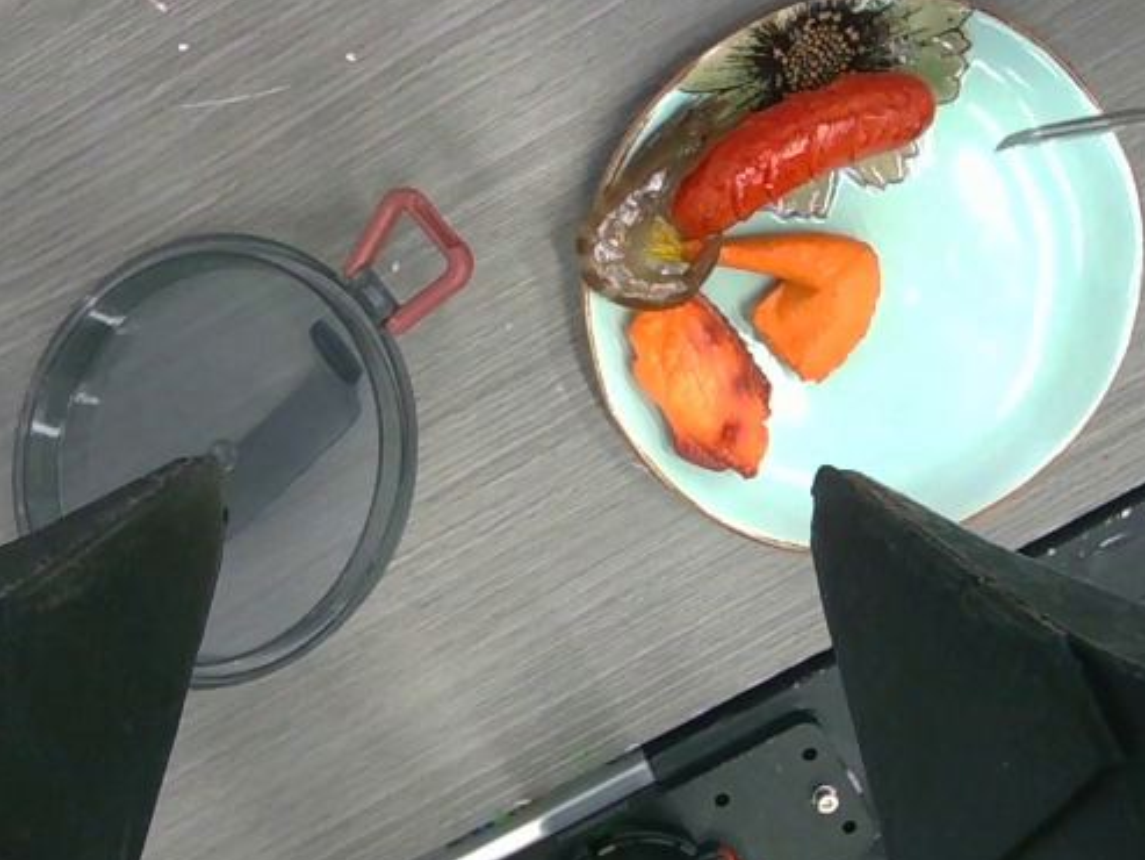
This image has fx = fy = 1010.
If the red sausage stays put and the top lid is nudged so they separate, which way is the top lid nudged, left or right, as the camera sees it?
left
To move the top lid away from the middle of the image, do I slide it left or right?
left
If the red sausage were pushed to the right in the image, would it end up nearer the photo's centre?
no
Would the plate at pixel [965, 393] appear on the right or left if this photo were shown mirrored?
left
